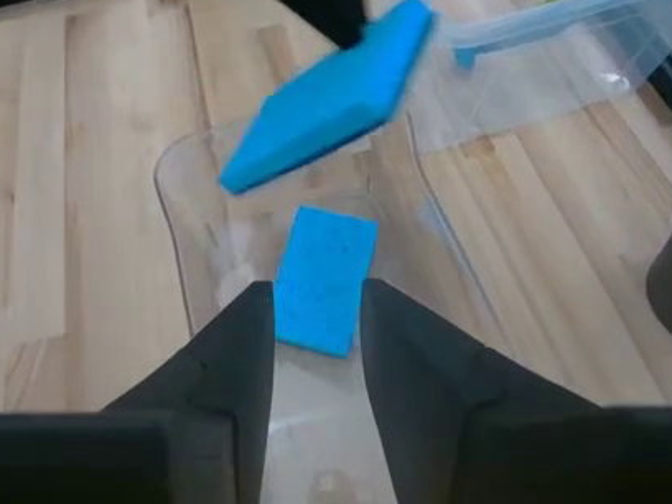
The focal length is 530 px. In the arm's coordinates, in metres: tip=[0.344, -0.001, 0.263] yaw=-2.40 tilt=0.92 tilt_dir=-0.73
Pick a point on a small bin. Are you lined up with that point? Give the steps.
Small bin: at (326, 463)
Going straight down, the gripper lands at: (337, 462)
Offset right in the image ~ -0.006 m
Offset up in the image ~ -0.001 m
Image right, in the arm's axes = (cos(yaw), sin(yaw)) = (cos(-2.40), sin(-2.40)) = (-0.737, -0.675)
Image up, in the arm's axes = (-sin(yaw), cos(yaw)) = (0.675, -0.737)
Move = offset right * image right + offset up * image up = -0.006 * (-0.737, -0.675) + (-0.001) * (0.675, -0.737) = (0.004, 0.005) m
New position = tip + move = (0.344, -0.001) + (0.004, 0.005) = (0.348, 0.004) m
Length of the move = sqrt(0.004**2 + 0.005**2) = 0.006 m
Lined up (within 0.02 m)? 0.006 < 0.02, so yes
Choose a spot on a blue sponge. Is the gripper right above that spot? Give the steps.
Blue sponge: at (326, 259)
Going straight down, the gripper lands at: (337, 462)
Offset right in the image ~ 0.001 m
Offset up in the image ~ 0.134 m
Image right, in the arm's axes = (cos(yaw), sin(yaw)) = (cos(-2.40), sin(-2.40)) = (-0.737, -0.675)
Image up, in the arm's axes = (-sin(yaw), cos(yaw)) = (0.675, -0.737)
Move = offset right * image right + offset up * image up = 0.001 * (-0.737, -0.675) + 0.134 * (0.675, -0.737) = (0.090, -0.099) m
New position = tip + move = (0.344, -0.001) + (0.090, -0.099) = (0.434, -0.100) m
Length of the move = sqrt(0.090**2 + (-0.099)**2) = 0.134 m
Lined up (within 0.02 m)? 0.134 >= 0.02, so no
